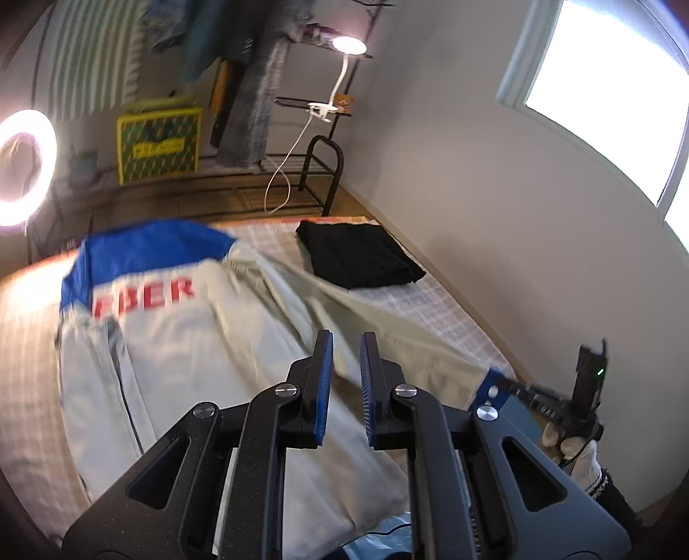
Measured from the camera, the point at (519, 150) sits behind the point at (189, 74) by 36.6 centimetres.
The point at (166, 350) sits 34.2 centimetres from the camera.
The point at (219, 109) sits 81.0 centimetres from the camera.
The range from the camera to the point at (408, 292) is 61.1 centimetres.
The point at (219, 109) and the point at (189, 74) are 27.9 centimetres apart.
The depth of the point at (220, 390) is 33.8 centimetres.
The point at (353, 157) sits 174.7 centimetres from the camera.
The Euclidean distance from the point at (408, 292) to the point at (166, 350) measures 51.3 centimetres.
